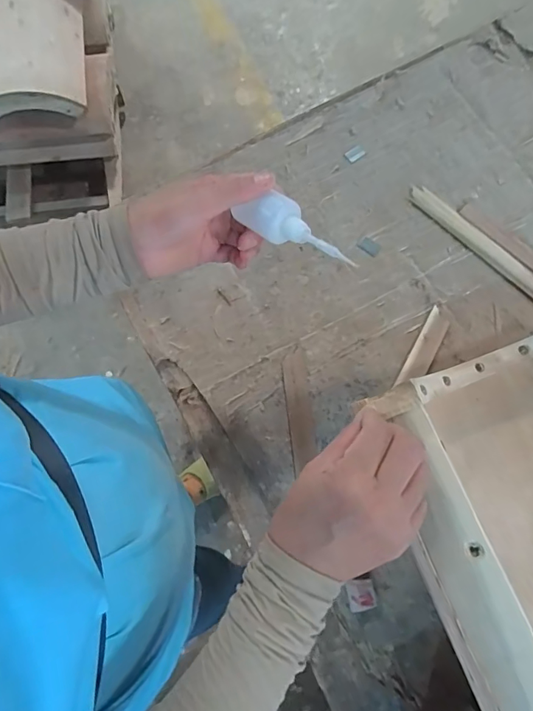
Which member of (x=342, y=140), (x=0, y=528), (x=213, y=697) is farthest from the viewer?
(x=342, y=140)

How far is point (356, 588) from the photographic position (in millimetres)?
414

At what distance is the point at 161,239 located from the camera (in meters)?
0.322

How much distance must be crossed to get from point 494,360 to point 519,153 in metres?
0.285

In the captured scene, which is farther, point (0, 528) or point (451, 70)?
point (451, 70)

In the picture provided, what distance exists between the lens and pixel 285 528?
0.932 feet

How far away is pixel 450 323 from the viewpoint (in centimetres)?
48.8

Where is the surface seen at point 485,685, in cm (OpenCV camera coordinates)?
(14.0, 21.0, 28.9)

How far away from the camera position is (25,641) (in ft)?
0.671

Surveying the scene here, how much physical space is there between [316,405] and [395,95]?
399mm

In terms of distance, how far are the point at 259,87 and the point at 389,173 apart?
123.3 centimetres

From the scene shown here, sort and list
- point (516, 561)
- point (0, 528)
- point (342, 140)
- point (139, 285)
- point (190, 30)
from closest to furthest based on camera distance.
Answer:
point (0, 528) → point (516, 561) → point (139, 285) → point (342, 140) → point (190, 30)

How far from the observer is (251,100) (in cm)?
156.4

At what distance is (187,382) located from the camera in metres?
0.472

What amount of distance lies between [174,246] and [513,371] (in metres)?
0.354

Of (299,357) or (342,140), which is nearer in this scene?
(299,357)

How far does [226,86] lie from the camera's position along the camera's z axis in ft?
5.012

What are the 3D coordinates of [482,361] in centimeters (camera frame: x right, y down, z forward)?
(19.9, 0.5, 41.7)

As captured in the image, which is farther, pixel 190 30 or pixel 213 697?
pixel 190 30

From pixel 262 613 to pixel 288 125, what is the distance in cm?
51.6

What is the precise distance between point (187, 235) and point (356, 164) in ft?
0.983

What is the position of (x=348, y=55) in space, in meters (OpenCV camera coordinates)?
(0.295, -1.084, 1.632)

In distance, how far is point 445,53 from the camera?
57.2 cm
